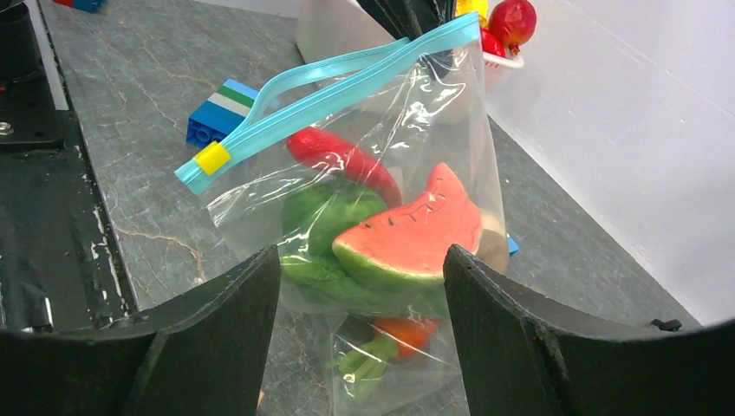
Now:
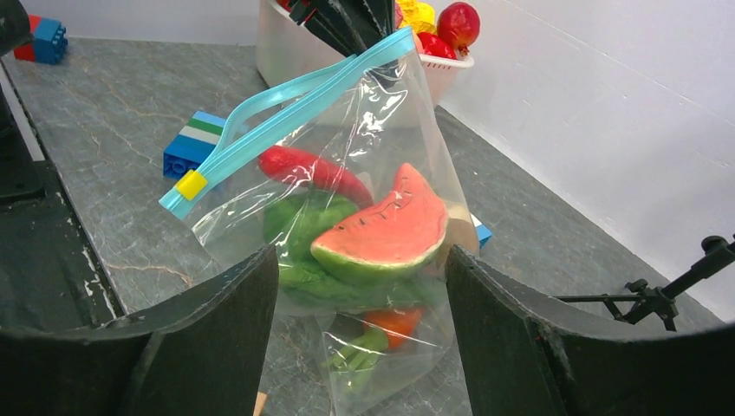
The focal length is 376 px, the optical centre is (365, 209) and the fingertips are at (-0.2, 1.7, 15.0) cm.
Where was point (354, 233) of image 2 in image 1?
[381, 234]
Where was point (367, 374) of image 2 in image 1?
[372, 384]
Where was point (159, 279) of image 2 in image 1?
[168, 251]
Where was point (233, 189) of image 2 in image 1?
[257, 169]
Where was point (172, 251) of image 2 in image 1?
[184, 223]
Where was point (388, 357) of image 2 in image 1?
[397, 369]
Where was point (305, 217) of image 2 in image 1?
[331, 209]
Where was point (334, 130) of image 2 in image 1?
[377, 118]
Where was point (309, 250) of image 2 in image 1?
[331, 246]
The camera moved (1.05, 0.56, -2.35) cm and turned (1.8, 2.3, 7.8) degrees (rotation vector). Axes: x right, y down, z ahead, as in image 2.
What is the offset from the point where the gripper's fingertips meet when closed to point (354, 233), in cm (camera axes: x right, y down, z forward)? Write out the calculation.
Same point in image 1: (381, 234)
Lens distortion: small
With the camera's turn undone = (381, 234) rotated by (-1.8, -2.3, -7.8) degrees = (370, 244)
Shift in x = 370 - 354 = 16 px
Pixels from centre = 370 - 365 = 5 px
Depth = (focal length · move right - pixels from centre · move ahead) / shift = (376 · 1.05 - 5 · (-2.35)) / 16 = (394.8 - (-11.75)) / 16 = 406.55 / 16 = 25.4 cm
Right of the camera = (x - centre x) · depth / focal length = (354 - 365) · 25.4 / 376 = -0.7 cm
Down from the camera = (y - centre y) · depth / focal length = (233 - 209) · 25.4 / 376 = 1.6 cm
From the fingertips = (right, down, depth) - fingertips = (-0.7, 1.6, 25.4) - (-0.2, 1.7, 15.0) = (-0.5, -0.1, 10.4) cm
Between the fingers? no
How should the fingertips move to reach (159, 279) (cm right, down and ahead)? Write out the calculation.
Same point in image 1: (168, 251)
Lens distortion: small
With the camera's turn undone = (168, 251) rotated by (-1.8, -2.3, -7.8) degrees = (156, 292)
Shift in y = 292 - 279 = 13 px
Pixels from centre = 292 - 209 = 83 px
Depth = (focal length · move down - pixels from centre · move ahead) / shift = (376 · 0.56 - 83 · (-2.35)) / 13 = (210.56 - (-195.05)) / 13 = 405.61 / 13 = 31.2 cm
Right of the camera = (x - centre x) · depth / focal length = (159 - 365) · 31.2 / 376 = -17.1 cm
Down from the camera = (y - centre y) · depth / focal length = (279 - 209) · 31.2 / 376 = 5.8 cm
From the fingertips = (right, down, depth) - fingertips = (-17.1, 5.8, 31.2) - (-0.2, 1.7, 15.0) = (-16.9, 4.1, 16.2) cm
Between the fingers? no
